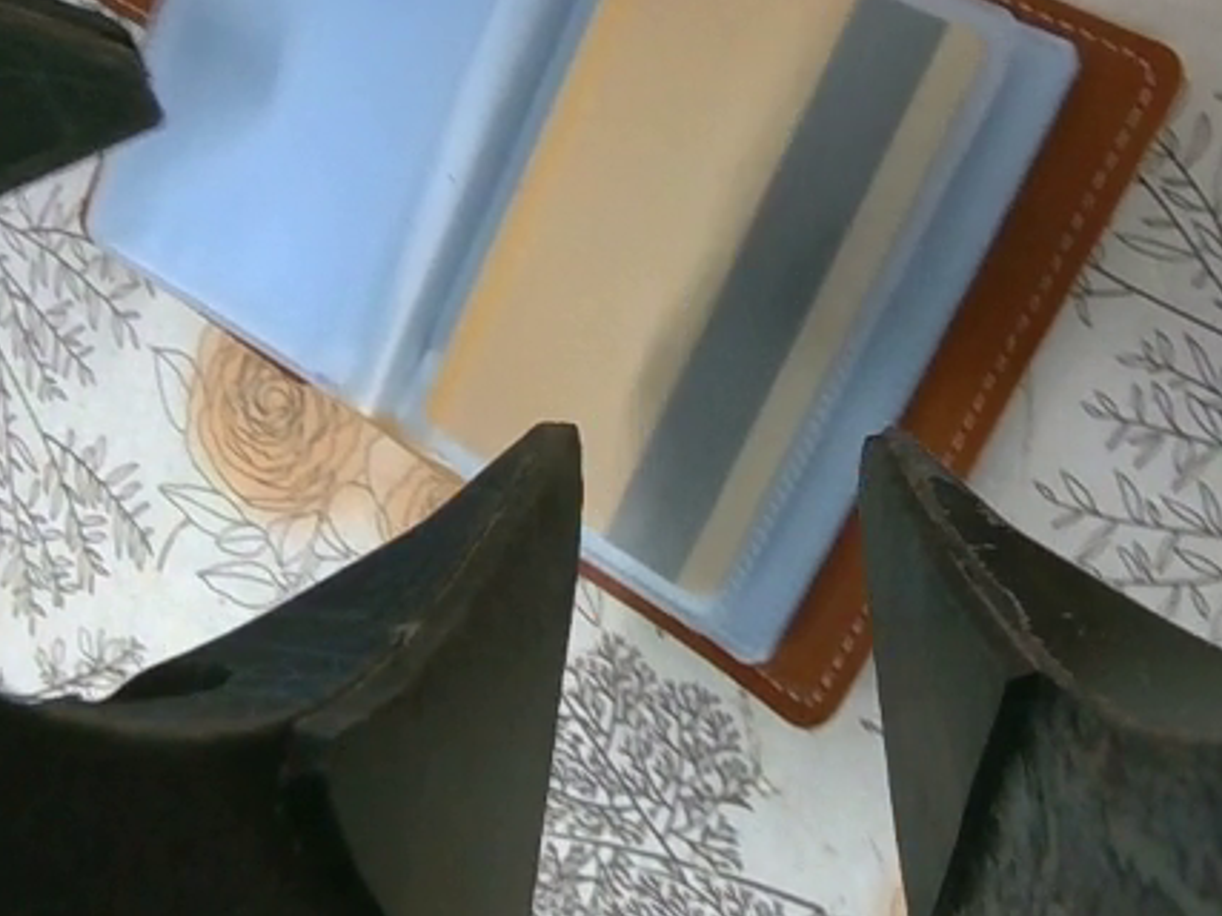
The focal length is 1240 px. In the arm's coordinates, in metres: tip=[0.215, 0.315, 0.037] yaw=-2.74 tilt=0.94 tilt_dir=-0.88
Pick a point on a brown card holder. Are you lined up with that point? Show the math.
Brown card holder: at (1128, 75)
Spot straight below the gripper: (778, 440)
Gap right in the picture ≈ 0.046 m
Gap up in the picture ≈ 0.048 m
Picture right, in the arm's axes = (cos(yaw), sin(yaw)) = (cos(-2.74), sin(-2.74)) = (-0.920, -0.391)
Picture up, in the arm's axes = (-sin(yaw), cos(yaw)) = (0.391, -0.920)
Move = gap right × picture right + gap up × picture up = 0.046 × (-0.920, -0.391) + 0.048 × (0.391, -0.920) = (-0.024, -0.062) m
Target = tip + move = (0.215, 0.315) + (-0.024, -0.062) = (0.191, 0.253) m
Distance to move = √((-0.024)² + (-0.062)²) = 0.066 m
Lined up (within 0.02 m)? 0.066 ≥ 0.02, so no
